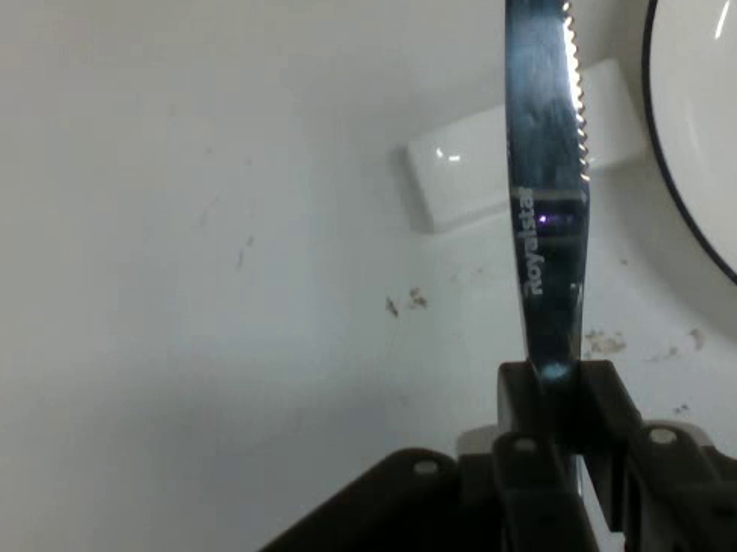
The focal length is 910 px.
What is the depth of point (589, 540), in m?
0.113
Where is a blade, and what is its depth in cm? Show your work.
Location: (546, 122)
Edges: (510, 167), (586, 162)
Apparent span = sqrt((586 - 510)**2 + (167 - 162)**2) = 76 px
Real span ~ 1.5 cm
Distance = focal length * real span / apparent span = 910 * 1.5 / 76 = 18.0 cm
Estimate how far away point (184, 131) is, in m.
0.323
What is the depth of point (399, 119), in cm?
31.3
